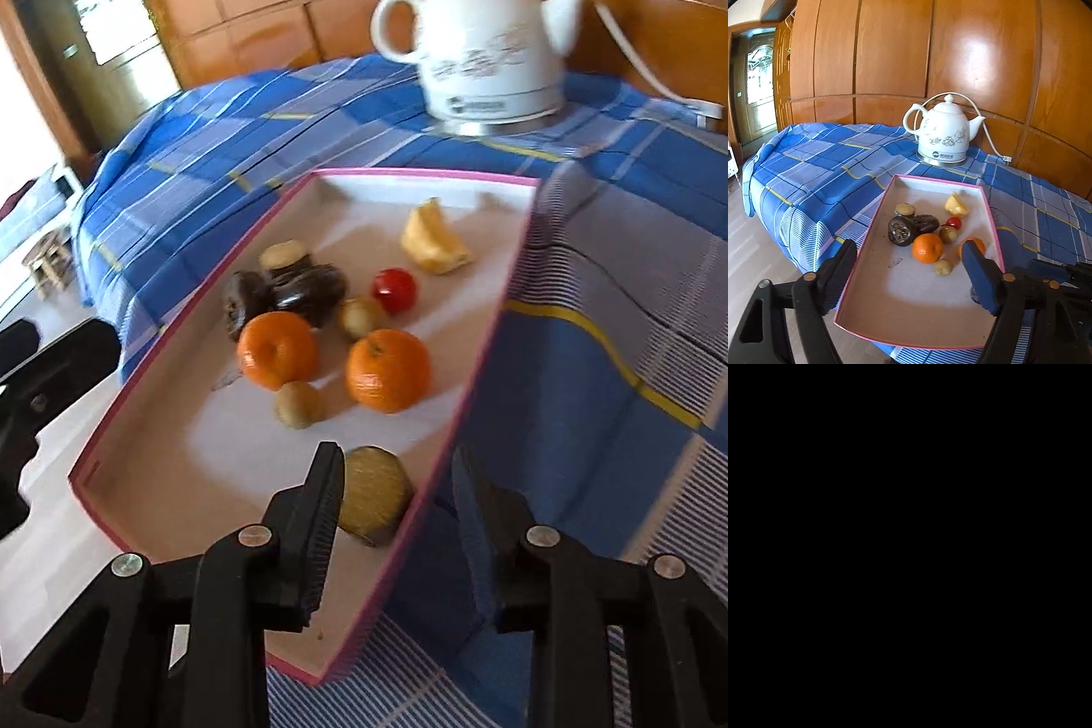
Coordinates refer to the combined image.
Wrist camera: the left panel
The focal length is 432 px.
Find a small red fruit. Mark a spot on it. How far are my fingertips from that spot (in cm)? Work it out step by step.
Where the fingertips would meet: at (401, 458), depth ≈ 12.9 cm
Small red fruit: at (394, 289), depth ≈ 23.7 cm
Ahead = object depth - fingertip depth = 23.7 - 12.9 = 10.8 cm
Right of the fingertips ≈ -0.3 cm
Down from the fingertips ≈ -6.4 cm
Distance = sqrt(ahead^2 + right^2 + down^2) = sqrt(10.8^2 + (-0.3)^2 + (-6.4)^2) = 12.6 cm
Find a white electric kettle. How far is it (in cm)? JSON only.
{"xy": [488, 53], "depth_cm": 31.8}
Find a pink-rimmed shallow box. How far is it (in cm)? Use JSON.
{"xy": [450, 355], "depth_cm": 22.4}
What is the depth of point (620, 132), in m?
0.349
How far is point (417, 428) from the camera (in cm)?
20.1
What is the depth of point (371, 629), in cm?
14.2
